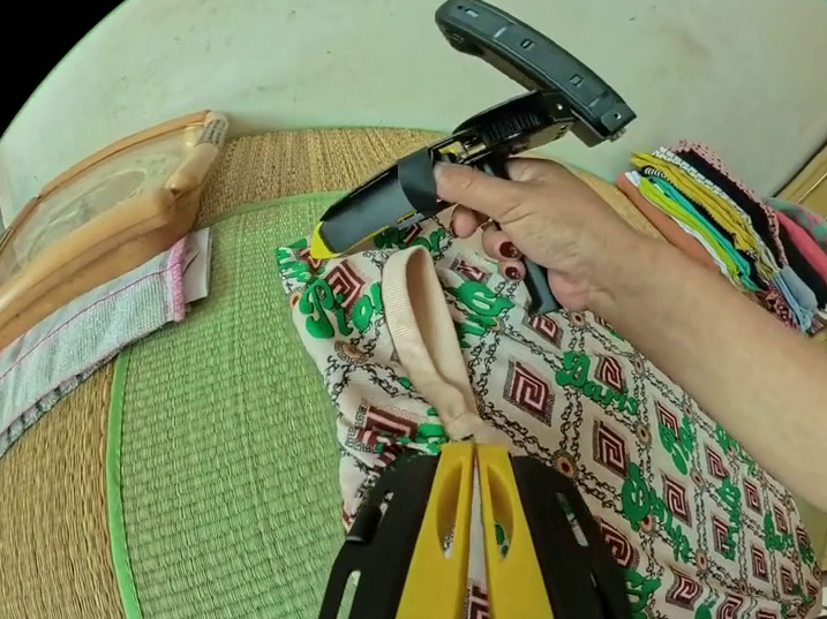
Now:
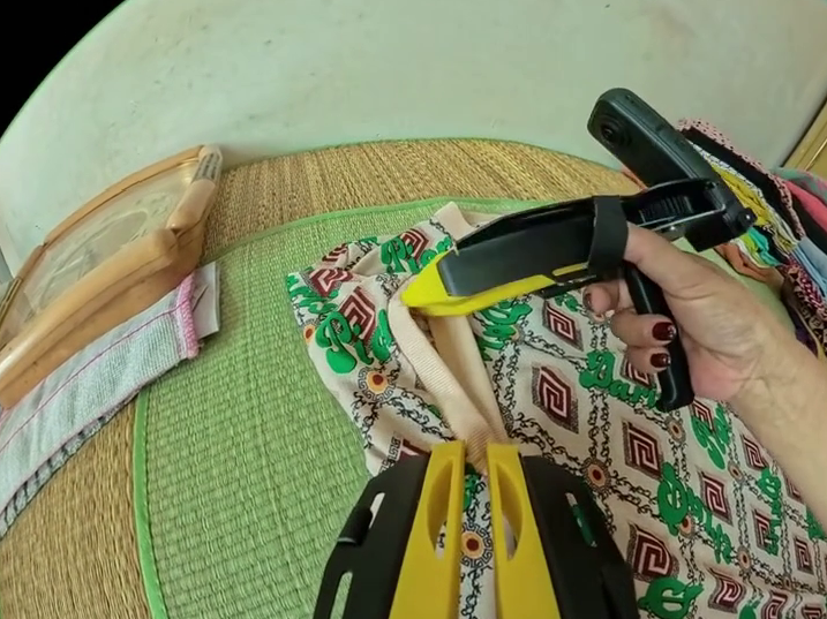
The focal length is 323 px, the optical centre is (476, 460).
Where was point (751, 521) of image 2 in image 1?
[710, 526]
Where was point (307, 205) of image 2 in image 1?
[305, 182]
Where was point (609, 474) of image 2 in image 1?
[577, 467]
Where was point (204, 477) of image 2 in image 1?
[181, 442]
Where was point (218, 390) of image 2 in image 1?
[201, 355]
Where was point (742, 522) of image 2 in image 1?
[701, 526]
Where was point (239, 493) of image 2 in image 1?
[215, 460]
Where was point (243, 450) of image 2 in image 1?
[223, 417]
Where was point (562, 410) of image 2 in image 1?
[537, 403]
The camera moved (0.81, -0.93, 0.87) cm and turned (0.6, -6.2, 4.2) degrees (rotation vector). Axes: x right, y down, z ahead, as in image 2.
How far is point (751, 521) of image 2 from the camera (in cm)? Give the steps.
In image 1: (710, 526)
Lens distortion: too large to triangulate
Depth by eye ≈ 28.5 cm
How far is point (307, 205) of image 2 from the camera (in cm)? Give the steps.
In image 1: (305, 182)
Lens distortion: too large to triangulate
Depth by eye ≈ 33.9 cm
